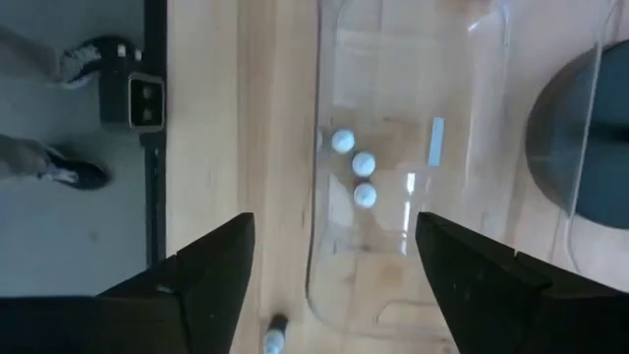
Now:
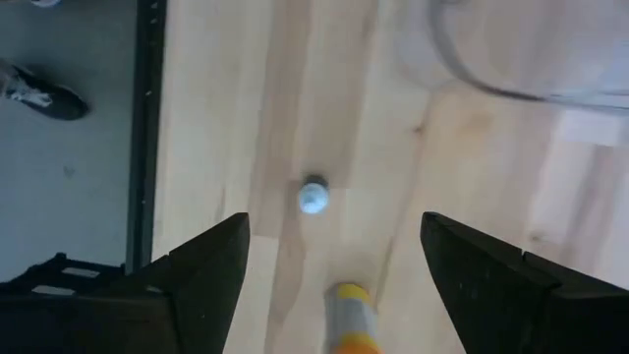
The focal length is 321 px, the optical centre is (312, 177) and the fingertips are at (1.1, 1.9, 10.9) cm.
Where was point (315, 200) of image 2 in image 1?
[273, 349]
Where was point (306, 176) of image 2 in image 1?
[272, 315]
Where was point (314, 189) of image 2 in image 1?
[273, 338]
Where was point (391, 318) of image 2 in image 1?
out of view
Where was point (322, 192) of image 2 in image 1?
[280, 339]
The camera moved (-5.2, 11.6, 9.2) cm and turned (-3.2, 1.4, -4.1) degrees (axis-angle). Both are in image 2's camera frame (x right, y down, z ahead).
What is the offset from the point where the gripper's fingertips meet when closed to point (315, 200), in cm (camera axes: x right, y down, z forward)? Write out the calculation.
Same point in image 1: (273, 349)
Lens distortion: small
Without the rotation = (273, 349) rotated by (3.2, -1.4, 4.1) degrees = (255, 324)
Disparity in y = 324 - 200 = 124 px
Pixels from centre = 324 - 177 = 147 px
Depth = (focal length · move down - pixels from centre · move ahead) / disparity = (321 · 11.6 - 147 · 9.2) / 124 = (3723.6 - 1352.4) / 124 = 2371.2 / 124 = 19.1 cm
Right of the camera = (x - centre x) · depth / focal length = (315 - 312) · 19.1 / 321 = 0.2 cm
Down from the camera = (y - centre y) · depth / focal length = (200 - 177) · 19.1 / 321 = 1.4 cm
From the fingertips = (right, down, depth) - fingertips = (0.2, 1.4, 19.1) - (1.1, 1.9, 10.9) = (-0.9, -0.5, 8.2) cm
Between the fingers? no
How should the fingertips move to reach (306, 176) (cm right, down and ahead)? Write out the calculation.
Same point in image 1: (272, 315)
Lens distortion: small
Without the rotation = (272, 315) rotated by (3.2, -1.4, 4.1) degrees = (256, 291)
Disparity in y = 291 - 176 = 115 px
Pixels from centre = 291 - 177 = 114 px
Depth = (focal length · move down - pixels from centre · move ahead) / disparity = (321 · 11.6 - 114 · 9.2) / 115 = (3723.6 - 1048.8) / 115 = 2674.8 / 115 = 23.3 cm
Right of the camera = (x - centre x) · depth / focal length = (306 - 312) · 23.3 / 321 = -0.4 cm
Down from the camera = (y - centre y) · depth / focal length = (176 - 177) · 23.3 / 321 = -0.1 cm
From the fingertips = (right, down, depth) - fingertips = (-0.4, -0.1, 23.3) - (1.1, 1.9, 10.9) = (-1.5, -2.0, 12.4) cm
Between the fingers? no
